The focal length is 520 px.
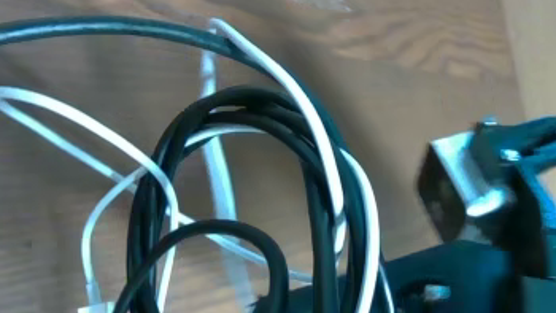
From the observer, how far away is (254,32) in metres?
0.365

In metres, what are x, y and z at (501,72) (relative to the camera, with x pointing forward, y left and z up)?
(0.751, -0.336, 0.127)

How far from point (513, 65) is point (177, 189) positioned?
2.271 feet

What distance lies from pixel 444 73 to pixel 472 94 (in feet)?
0.274

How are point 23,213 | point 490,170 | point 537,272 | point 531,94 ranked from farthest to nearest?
1. point 531,94
2. point 23,213
3. point 490,170
4. point 537,272

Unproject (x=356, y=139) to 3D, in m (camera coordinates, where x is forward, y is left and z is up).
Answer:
(0.431, -0.067, 0.014)

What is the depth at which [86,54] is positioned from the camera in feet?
0.886

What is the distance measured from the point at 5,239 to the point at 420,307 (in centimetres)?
17.2

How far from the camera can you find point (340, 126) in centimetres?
41.7

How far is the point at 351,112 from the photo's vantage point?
1.419ft

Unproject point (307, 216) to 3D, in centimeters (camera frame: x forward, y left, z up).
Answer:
(36.3, -2.2, -4.3)

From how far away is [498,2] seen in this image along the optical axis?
80.2 centimetres

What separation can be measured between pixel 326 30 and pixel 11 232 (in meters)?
0.286

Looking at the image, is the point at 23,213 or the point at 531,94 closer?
the point at 23,213

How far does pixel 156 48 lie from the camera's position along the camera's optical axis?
302 millimetres

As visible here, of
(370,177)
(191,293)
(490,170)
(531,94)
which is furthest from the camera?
(531,94)

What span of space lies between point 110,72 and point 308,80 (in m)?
0.163

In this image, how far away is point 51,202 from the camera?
0.794ft

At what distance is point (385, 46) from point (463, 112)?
177 mm

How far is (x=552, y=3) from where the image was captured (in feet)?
2.499

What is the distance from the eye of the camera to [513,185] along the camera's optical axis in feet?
0.636

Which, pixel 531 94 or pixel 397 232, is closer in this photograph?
pixel 397 232
